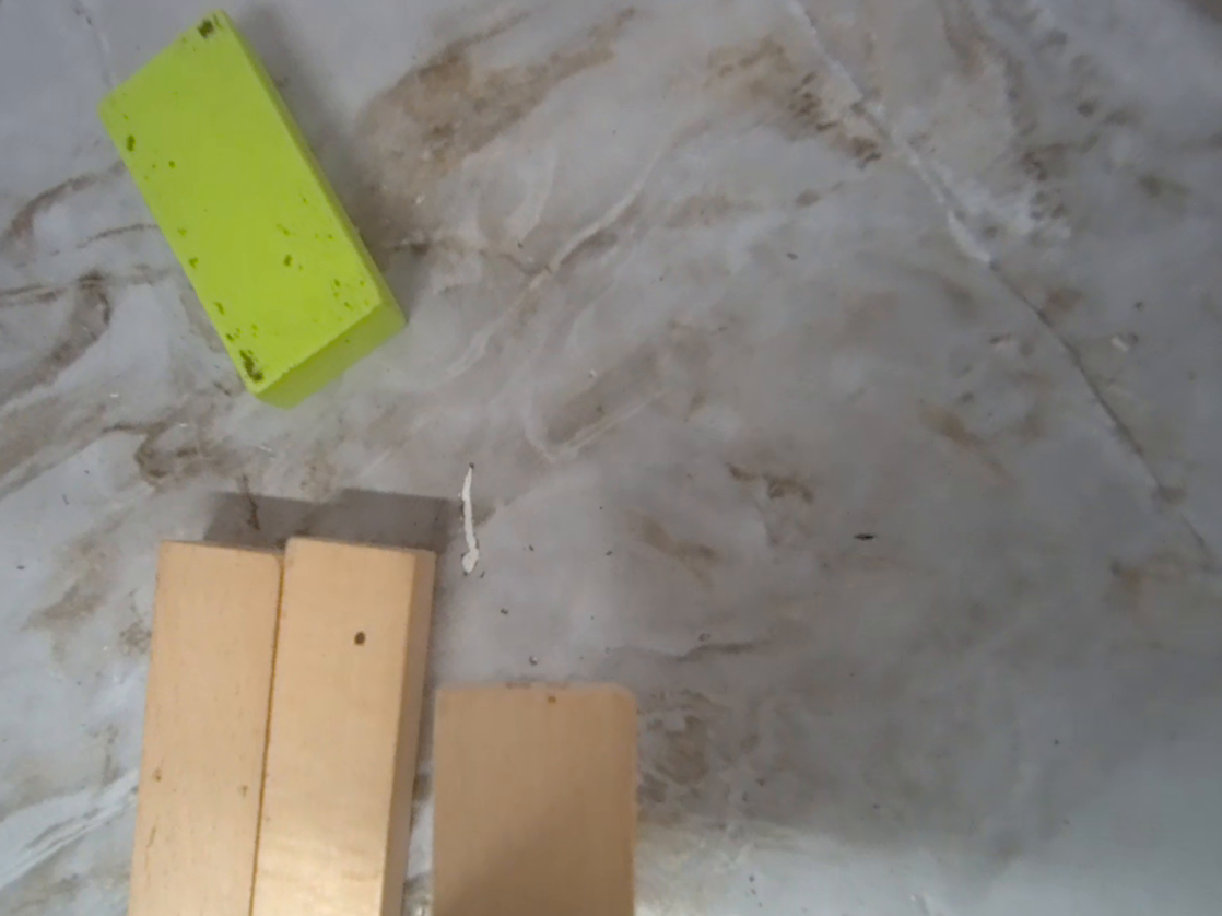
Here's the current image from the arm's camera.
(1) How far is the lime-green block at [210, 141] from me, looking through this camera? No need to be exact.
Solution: 13 cm.
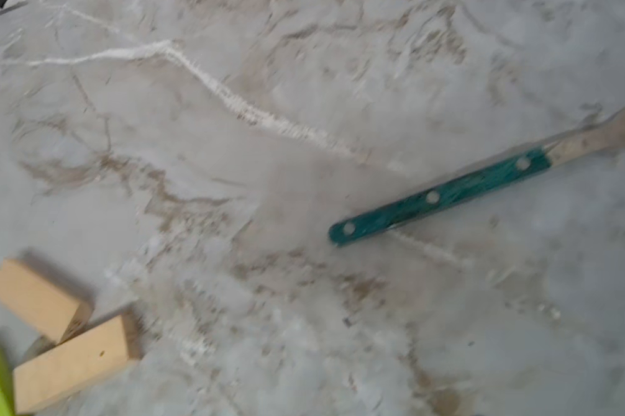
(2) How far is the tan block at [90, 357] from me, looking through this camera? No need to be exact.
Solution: 24 cm.
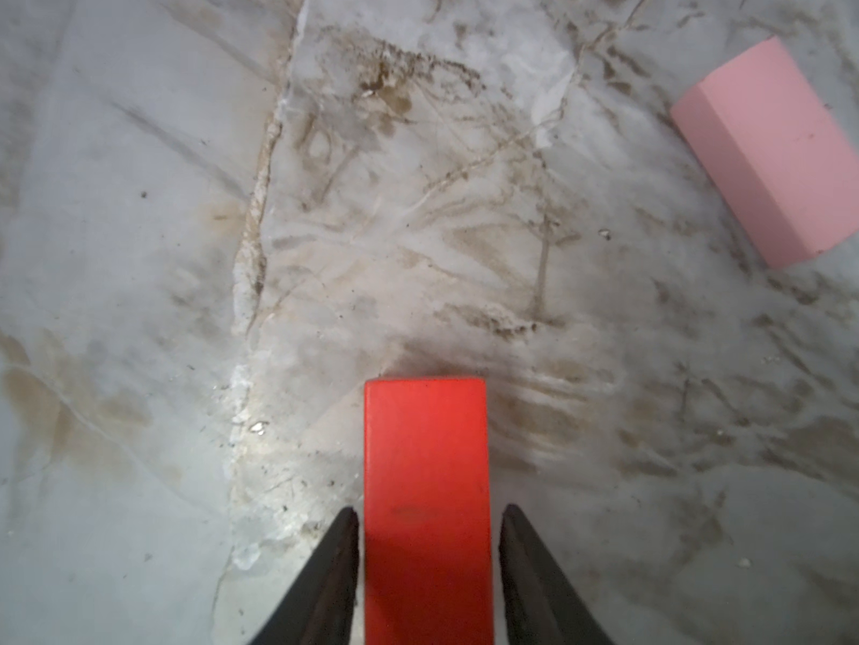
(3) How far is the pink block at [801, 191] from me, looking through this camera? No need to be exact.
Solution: 11 cm.
